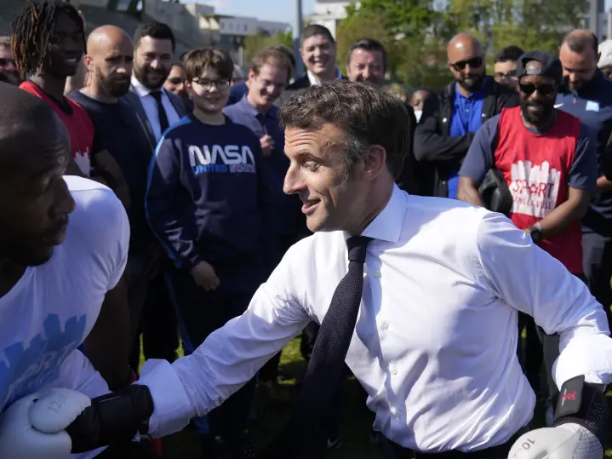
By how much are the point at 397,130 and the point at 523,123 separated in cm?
265

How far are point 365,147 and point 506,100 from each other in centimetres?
382

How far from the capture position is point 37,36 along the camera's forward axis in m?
4.16

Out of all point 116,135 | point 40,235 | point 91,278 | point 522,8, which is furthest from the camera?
point 522,8

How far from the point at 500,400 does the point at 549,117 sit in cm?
276

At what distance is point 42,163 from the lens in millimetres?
1948

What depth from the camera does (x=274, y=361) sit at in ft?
20.0

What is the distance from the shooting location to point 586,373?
2.36 m

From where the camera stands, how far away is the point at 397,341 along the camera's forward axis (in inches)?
99.8

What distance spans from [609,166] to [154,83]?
2.77 metres

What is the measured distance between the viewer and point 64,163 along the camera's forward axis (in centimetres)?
202

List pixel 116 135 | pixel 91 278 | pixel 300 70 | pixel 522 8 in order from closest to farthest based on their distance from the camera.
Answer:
pixel 91 278 → pixel 116 135 → pixel 300 70 → pixel 522 8

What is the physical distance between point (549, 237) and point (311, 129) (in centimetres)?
273

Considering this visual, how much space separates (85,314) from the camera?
2.37 metres

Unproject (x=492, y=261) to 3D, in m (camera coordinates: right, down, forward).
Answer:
(0.50, 0.09, 2.48)

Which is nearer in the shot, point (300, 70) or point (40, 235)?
point (40, 235)

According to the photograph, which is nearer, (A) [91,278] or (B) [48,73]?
(A) [91,278]

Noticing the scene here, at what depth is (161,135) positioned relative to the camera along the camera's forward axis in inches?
217

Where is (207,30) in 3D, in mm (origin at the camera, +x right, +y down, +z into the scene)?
(-7639, -15381, 71097)

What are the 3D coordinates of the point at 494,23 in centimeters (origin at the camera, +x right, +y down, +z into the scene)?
(1018, -1117, 5077)

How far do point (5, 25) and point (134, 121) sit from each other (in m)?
25.5

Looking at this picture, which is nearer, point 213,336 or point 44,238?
point 44,238

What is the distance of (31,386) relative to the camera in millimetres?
2360
